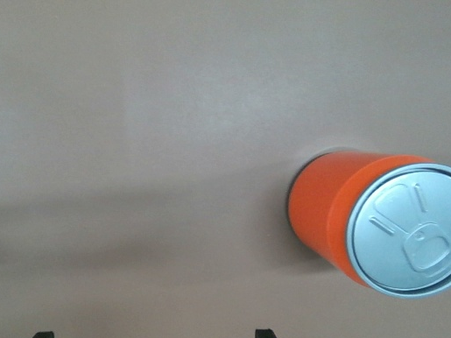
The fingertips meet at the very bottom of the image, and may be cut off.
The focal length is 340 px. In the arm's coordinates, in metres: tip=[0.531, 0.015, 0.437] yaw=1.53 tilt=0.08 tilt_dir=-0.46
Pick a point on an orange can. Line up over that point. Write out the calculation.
Orange can: at (373, 212)
Where the gripper would land: (177, 198)
Error right in the image ≈ 0.234 m
Error up in the image ≈ 0.013 m (as if seen from straight overhead; perspective puts the point's pixel below the landing spot)
Image right, in the arm's axes = (cos(yaw), sin(yaw)) = (cos(1.53), sin(1.53)) = (0.041, 0.999)
Image up, in the arm's axes = (-sin(yaw), cos(yaw)) = (-0.999, 0.041)
Move = error right × image right + error up × image up = 0.234 × (0.041, 0.999) + 0.013 × (-0.999, 0.041) = (-0.003, 0.234) m
Target = tip + move = (0.531, 0.015) + (-0.003, 0.234) = (0.528, 0.249) m
Distance to move = √((-0.003)² + 0.234²) = 0.234 m
Lined up before the move (within 0.02 m)? 0.234 ≥ 0.02, so no
